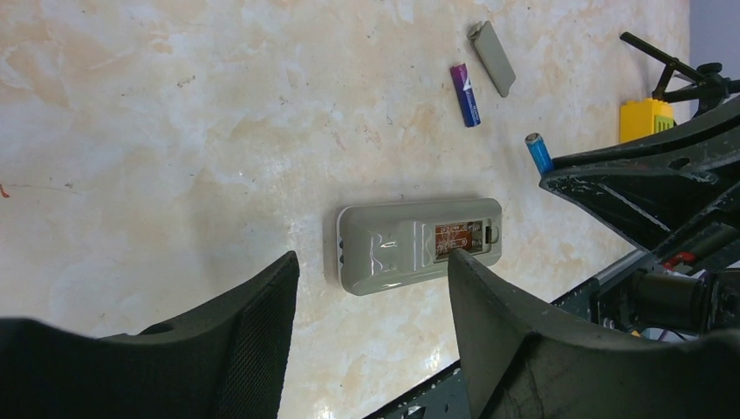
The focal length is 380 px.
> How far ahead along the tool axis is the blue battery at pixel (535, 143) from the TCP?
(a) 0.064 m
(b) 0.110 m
b
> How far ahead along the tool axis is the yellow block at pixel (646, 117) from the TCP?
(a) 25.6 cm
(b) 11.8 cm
a
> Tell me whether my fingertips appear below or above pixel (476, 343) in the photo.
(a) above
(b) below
a
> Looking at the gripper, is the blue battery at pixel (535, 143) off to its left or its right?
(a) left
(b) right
b
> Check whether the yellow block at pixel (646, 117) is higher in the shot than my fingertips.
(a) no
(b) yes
b
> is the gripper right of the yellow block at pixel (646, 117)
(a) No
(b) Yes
a
